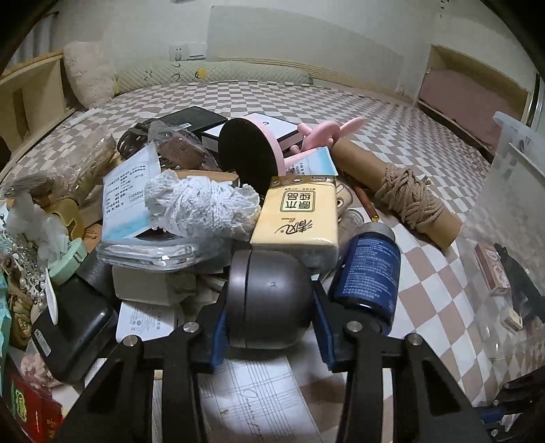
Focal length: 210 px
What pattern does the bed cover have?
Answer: A checked pattern
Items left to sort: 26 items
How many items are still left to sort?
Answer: There are 26 items left to sort.
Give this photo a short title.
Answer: Cluttered pile on a bed
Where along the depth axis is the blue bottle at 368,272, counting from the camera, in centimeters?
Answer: 12.0 cm
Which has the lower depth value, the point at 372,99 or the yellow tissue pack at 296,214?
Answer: the yellow tissue pack at 296,214
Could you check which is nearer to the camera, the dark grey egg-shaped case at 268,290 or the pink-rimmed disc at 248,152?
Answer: the dark grey egg-shaped case
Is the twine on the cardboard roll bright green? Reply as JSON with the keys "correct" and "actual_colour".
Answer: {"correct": false, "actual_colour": "brown"}
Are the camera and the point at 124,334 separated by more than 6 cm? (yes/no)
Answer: yes
